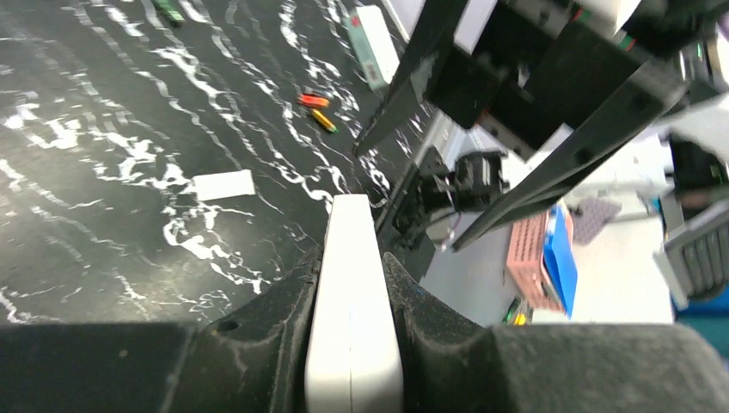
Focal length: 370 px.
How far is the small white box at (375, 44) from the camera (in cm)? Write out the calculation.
Real size ≈ 6.2 cm
Edges: (354, 52), (391, 39)
Apparent size = √((391 - 354)² + (52 - 39)²) = 39 px
Depth = focal length · real size / apparent size = 370 · 6.2 / 39 = 58.8 cm
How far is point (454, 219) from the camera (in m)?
0.679
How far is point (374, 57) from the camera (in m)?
0.549
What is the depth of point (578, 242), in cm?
275.5
